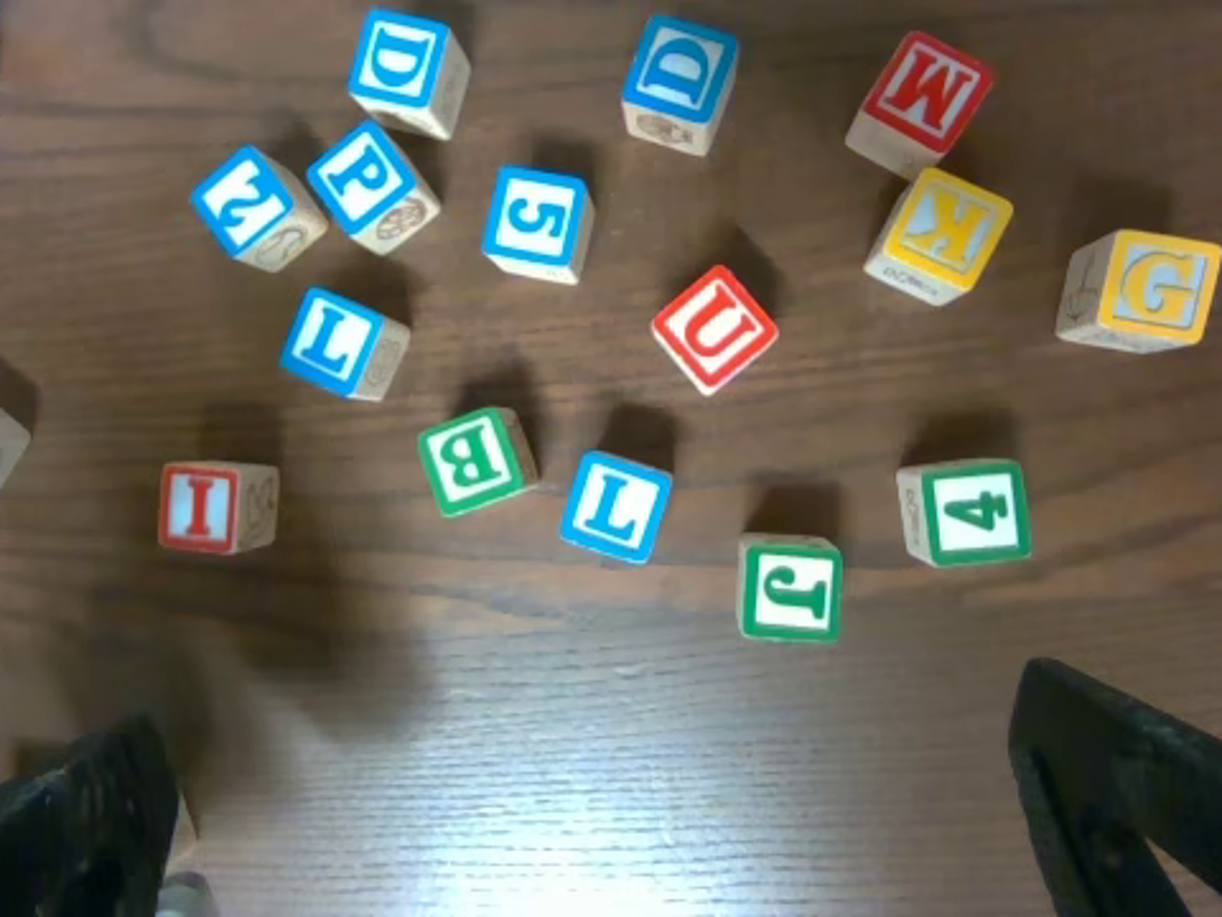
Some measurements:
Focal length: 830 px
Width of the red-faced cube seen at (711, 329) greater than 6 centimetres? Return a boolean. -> false
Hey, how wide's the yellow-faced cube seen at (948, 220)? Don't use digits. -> three centimetres
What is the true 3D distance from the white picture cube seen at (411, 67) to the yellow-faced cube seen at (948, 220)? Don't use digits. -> eighteen centimetres
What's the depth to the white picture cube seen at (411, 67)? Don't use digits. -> twenty-eight centimetres
